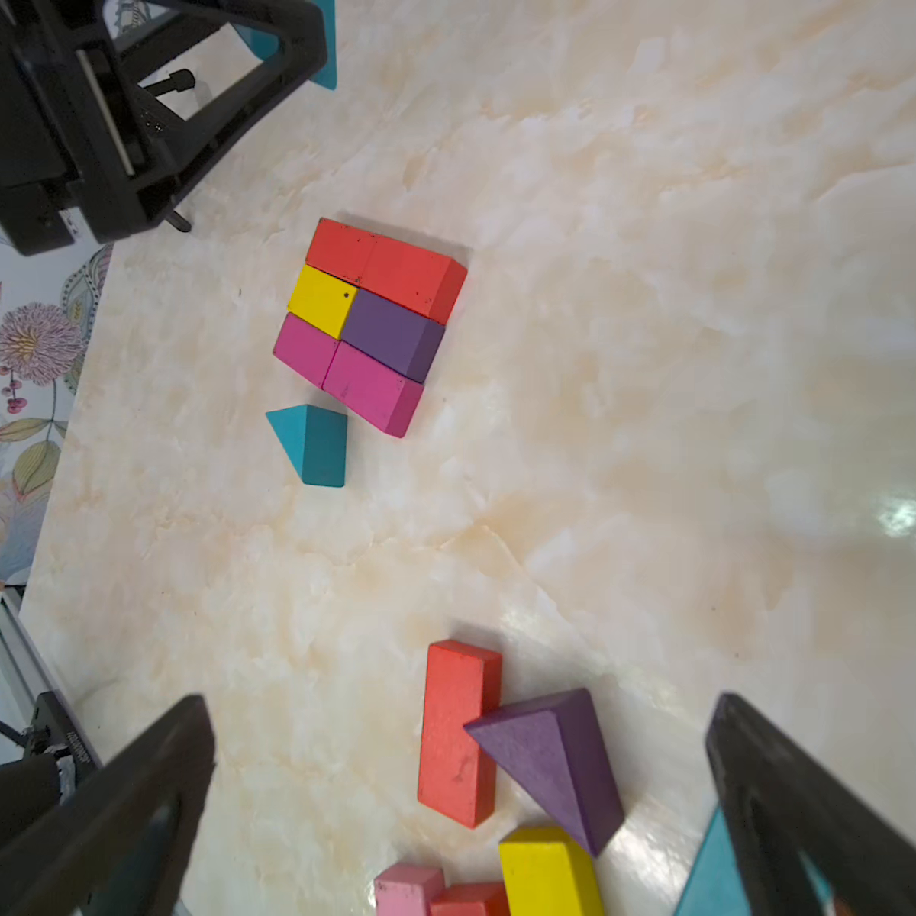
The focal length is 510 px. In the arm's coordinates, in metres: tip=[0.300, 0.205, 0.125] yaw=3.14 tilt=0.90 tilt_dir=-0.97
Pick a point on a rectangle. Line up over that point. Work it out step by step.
Rectangle: at (462, 669)
Going straight down, the gripper lands at: (645, 656)
Offset right in the image ≈ -0.071 m
Offset up in the image ≈ -0.009 m
Image right, in the arm's axes = (cos(yaw), sin(yaw)) = (cos(3.14), sin(3.14)) = (-1.000, 0.002)
Image up, in the arm's axes = (-sin(yaw), cos(yaw)) = (-0.002, -1.000)
Move = offset right · image right + offset up · image up = -0.071 · (-1.000, 0.002) + (-0.009) · (-0.002, -1.000) = (0.071, 0.009) m
Goal = tip + move = (0.300, 0.205) + (0.071, 0.009) = (0.371, 0.214) m
Length of the move = √(0.071² + 0.009²) = 0.072 m
Lined up already (within 0.02 m)? 0.072 ≥ 0.02, so no
